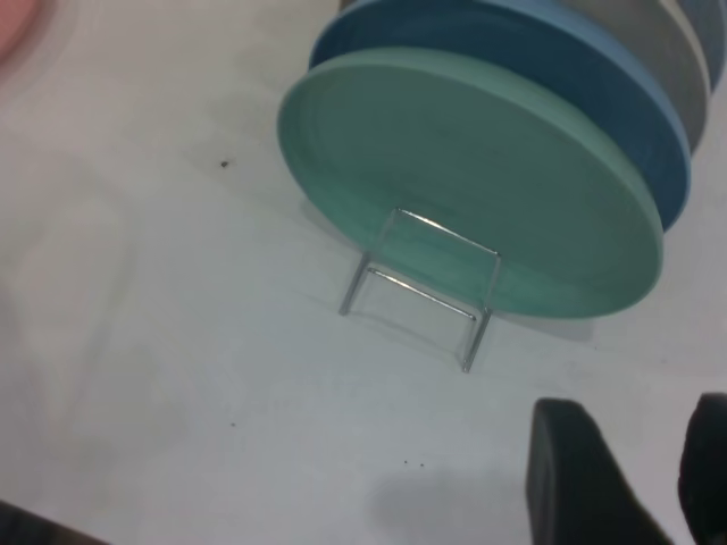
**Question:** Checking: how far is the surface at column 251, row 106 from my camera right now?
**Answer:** Around 19.2 inches

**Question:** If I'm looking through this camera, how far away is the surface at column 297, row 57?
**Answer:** Around 19.6 inches

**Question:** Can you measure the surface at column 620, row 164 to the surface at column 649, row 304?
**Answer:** Around 8.1 inches

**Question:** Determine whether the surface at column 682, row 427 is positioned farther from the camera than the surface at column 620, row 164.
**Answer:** Yep

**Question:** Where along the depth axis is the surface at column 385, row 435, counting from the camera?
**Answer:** Around 16.5 inches

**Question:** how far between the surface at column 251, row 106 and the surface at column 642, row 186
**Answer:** Around 11.6 inches

